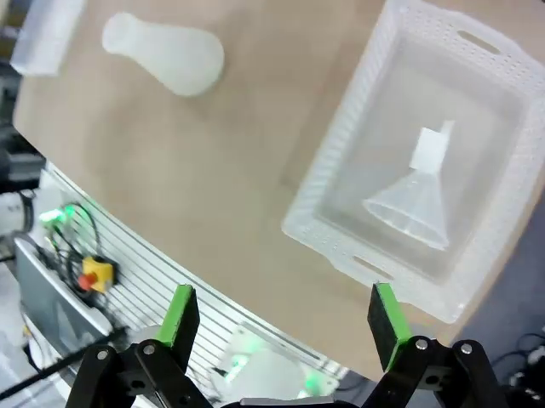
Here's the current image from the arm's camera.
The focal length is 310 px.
What's the distance to pixel 224,159 from the camera position in cm? Round it. Just the number.
Answer: 42
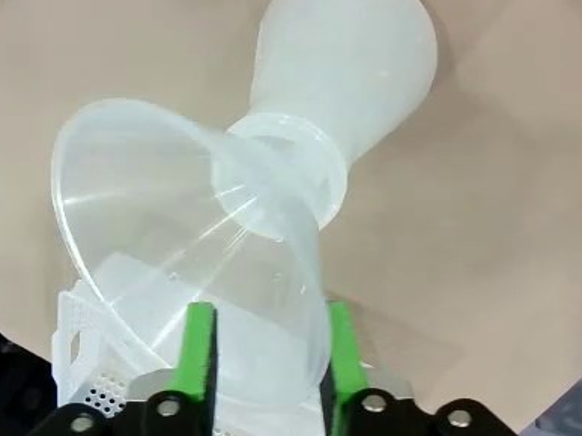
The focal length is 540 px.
What's the distance to pixel 406,334 from the camera position in cm? Round it. Just the number.
Answer: 43
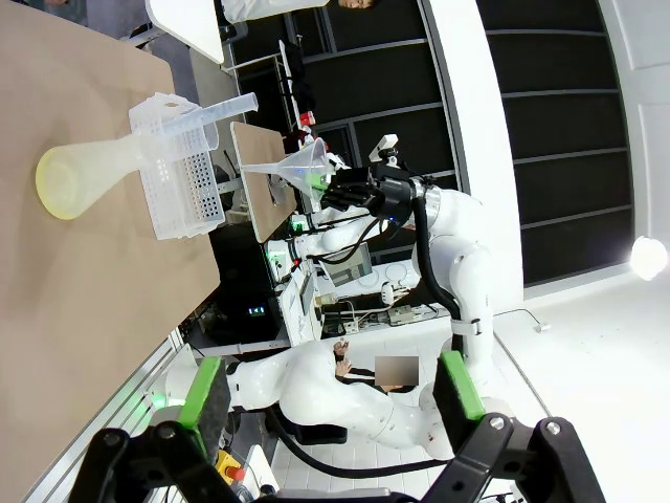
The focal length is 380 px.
What's the distance to pixel 400,486 from the camera position in cm? Round it. Just the number.
Answer: 245
